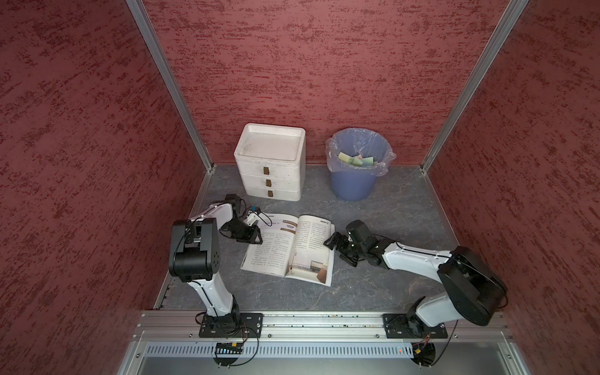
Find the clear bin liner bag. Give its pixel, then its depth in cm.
(349, 142), 100.6 cm
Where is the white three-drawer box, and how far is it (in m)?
(271, 160), 0.904 m
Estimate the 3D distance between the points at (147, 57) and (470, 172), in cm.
130.3
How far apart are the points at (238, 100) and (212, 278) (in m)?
0.737
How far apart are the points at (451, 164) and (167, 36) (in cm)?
126.3
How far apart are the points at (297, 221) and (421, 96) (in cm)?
75.0
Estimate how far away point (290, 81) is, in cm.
90.3
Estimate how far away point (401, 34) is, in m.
0.780
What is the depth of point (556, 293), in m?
0.613
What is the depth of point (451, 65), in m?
0.866
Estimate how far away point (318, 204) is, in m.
1.075
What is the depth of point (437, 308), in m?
0.567
